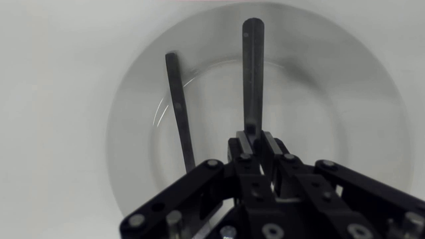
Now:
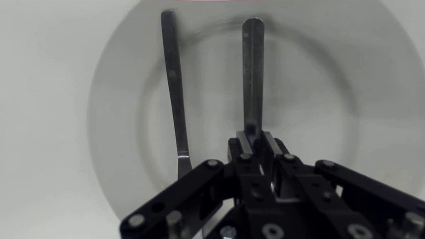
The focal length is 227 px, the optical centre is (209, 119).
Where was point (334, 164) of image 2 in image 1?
on the gripper
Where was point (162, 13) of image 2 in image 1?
[166, 55]
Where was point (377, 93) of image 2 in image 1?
[359, 110]
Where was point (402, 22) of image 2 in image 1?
[376, 46]
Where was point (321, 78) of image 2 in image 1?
[309, 100]
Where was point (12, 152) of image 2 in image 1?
[39, 184]
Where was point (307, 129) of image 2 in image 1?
[302, 145]
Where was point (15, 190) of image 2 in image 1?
[42, 218]
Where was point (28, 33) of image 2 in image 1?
[51, 78]
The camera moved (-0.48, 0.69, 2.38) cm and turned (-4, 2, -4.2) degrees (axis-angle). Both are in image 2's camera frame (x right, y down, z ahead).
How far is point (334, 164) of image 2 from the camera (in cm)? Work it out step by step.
Same point in image 1: it moves with the camera, so can't triangulate
Depth: about 11.8 cm
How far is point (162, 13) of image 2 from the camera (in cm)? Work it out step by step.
Same point in image 1: (166, 55)
Lens distortion: small
Without the rotation = (166, 55) rotated by (4, -2, 4.2) degrees = (162, 34)
Shift in y = 34 - 13 = 21 px
Pixels from centre = 34 - 119 = -85 px
Depth = (focal length * move down - pixels from centre * move ahead) / shift = (227 * 0.69 - (-85) * 2.38) / 21 = (156.63 - (-202.3)) / 21 = 358.93 / 21 = 17.1 cm
